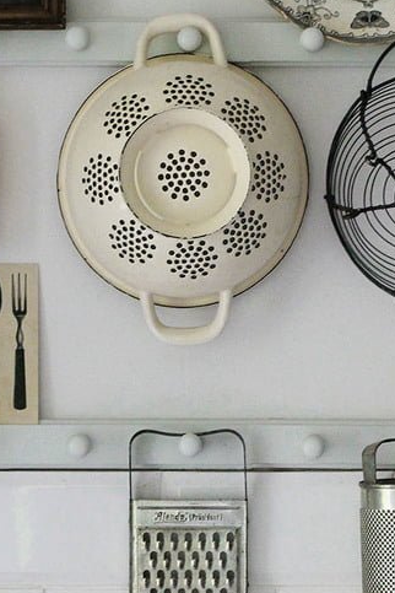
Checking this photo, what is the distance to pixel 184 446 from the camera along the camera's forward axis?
5.21 feet

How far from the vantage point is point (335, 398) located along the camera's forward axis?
5.39ft

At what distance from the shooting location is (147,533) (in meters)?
1.58

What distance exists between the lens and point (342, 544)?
1.62 metres

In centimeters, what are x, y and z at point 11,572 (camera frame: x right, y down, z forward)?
(-21, 32, 160)

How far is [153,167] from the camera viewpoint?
157 cm

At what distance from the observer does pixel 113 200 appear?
5.14ft

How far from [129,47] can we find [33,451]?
48 centimetres

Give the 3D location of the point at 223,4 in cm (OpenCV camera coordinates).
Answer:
(3, -34, 167)

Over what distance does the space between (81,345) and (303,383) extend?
0.26 m

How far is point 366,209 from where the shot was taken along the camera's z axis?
1.62 m

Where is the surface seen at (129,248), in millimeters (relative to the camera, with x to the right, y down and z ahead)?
(-75, -52, 1569)

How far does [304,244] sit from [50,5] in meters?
0.40

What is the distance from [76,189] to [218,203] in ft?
0.53

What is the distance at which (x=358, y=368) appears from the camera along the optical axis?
1.65m

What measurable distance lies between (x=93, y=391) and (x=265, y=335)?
8.2 inches

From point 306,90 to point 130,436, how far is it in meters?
0.45

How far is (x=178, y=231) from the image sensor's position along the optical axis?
61.7 inches
